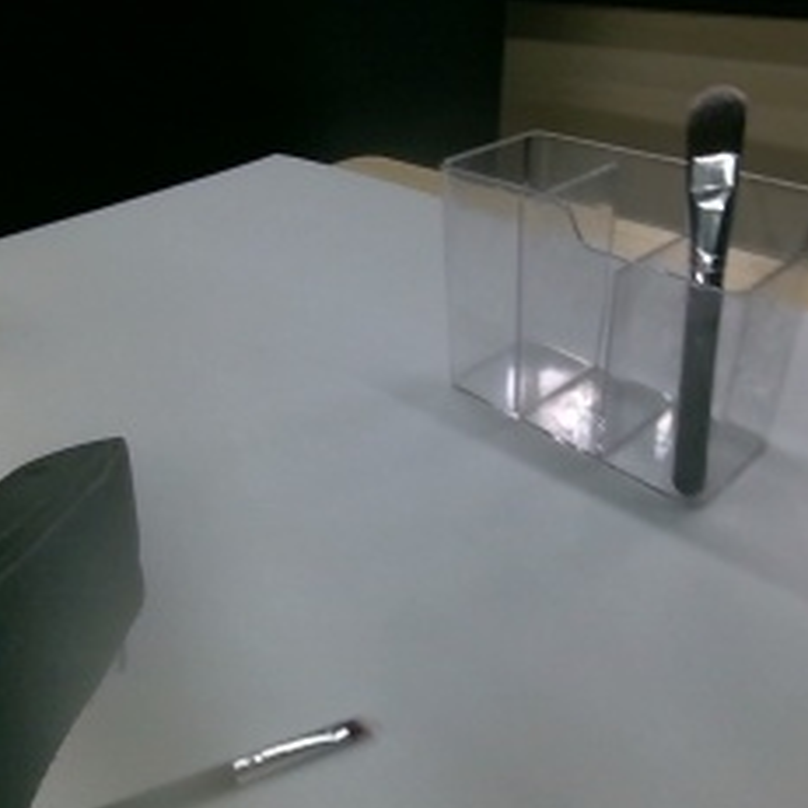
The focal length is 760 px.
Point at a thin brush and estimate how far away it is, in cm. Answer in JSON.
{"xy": [715, 113], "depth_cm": 26.1}
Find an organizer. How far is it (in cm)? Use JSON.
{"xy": [571, 295], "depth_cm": 26.6}
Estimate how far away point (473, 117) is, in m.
1.342
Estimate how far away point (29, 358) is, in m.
0.383
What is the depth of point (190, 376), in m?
0.362
